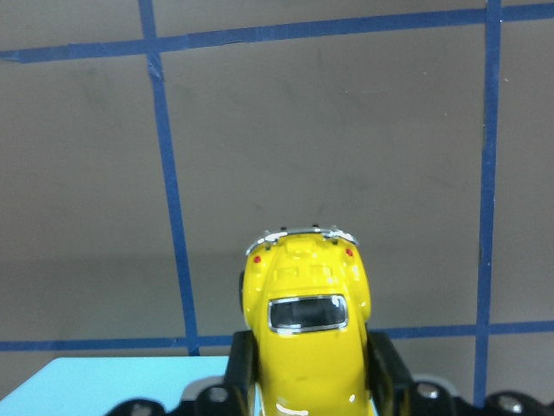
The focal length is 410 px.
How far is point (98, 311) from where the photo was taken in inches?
13.83

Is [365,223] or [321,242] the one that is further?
[365,223]

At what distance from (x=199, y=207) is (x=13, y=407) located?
0.19 meters

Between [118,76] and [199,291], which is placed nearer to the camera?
[118,76]

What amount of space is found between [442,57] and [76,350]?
37.9cm

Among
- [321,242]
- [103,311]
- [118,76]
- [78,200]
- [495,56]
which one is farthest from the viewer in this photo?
[103,311]

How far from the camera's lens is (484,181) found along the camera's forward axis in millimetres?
300

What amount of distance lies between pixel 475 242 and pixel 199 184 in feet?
0.71

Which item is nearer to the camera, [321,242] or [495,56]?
[321,242]

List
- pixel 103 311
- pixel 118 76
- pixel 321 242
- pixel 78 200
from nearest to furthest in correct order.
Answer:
1. pixel 321 242
2. pixel 118 76
3. pixel 78 200
4. pixel 103 311

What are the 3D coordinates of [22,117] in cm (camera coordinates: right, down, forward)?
(-19.7, -7.0, 31.8)

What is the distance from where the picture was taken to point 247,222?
32.2cm

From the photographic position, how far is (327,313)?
0.460 feet

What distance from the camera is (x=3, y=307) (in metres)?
0.36

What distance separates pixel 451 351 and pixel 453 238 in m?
0.10

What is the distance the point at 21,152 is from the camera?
12.77 inches

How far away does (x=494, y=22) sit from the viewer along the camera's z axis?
27.6cm

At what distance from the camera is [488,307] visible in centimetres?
32.2

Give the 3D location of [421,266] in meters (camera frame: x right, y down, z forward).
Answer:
(0.112, 0.045, 0.318)

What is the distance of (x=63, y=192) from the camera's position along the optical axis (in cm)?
32.9

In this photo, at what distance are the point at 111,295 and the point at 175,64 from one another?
195 mm

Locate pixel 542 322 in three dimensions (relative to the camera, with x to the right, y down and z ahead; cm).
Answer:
(21.0, 9.1, 32.1)

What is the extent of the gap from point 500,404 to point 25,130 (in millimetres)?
351
